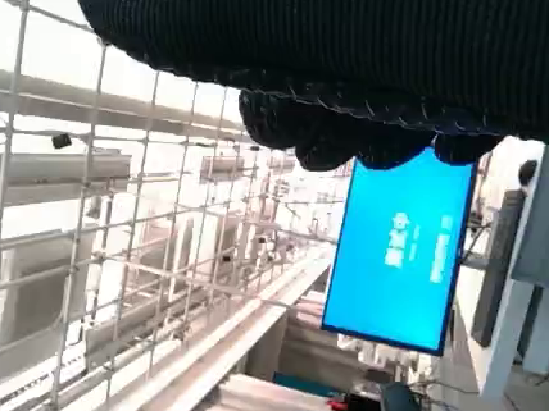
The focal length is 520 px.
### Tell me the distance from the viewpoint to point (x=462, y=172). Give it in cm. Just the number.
137.8

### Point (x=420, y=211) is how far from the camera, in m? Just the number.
1.391

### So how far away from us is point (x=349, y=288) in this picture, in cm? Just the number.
140.3

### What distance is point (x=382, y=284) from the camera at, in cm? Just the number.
138.6

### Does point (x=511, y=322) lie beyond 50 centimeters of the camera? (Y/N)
Y

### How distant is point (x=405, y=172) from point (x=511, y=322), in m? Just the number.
0.487

